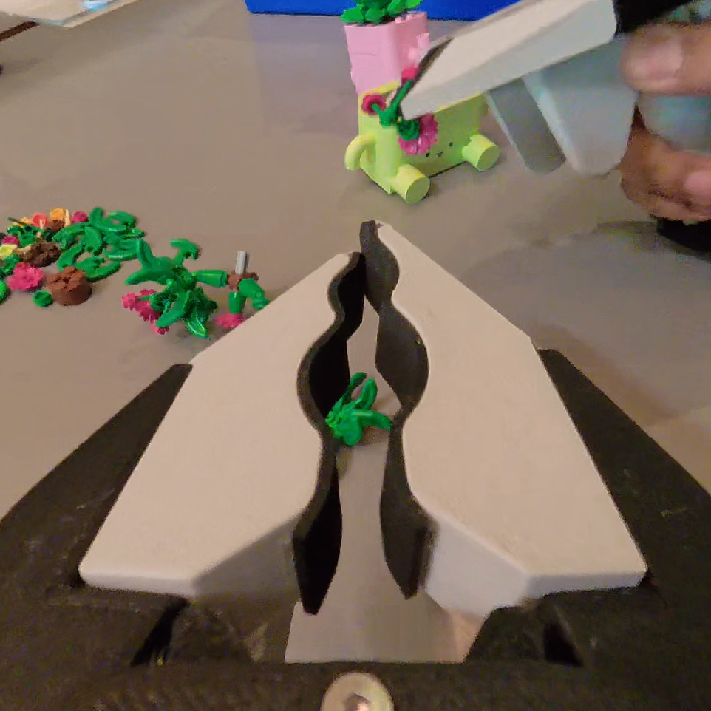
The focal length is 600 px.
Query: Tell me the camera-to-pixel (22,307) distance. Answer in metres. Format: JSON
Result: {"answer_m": 0.273}
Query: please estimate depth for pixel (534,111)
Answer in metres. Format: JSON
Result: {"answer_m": 0.209}
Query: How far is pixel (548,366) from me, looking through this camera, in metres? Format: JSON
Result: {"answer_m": 0.094}
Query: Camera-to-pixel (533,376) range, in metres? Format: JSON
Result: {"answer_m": 0.092}
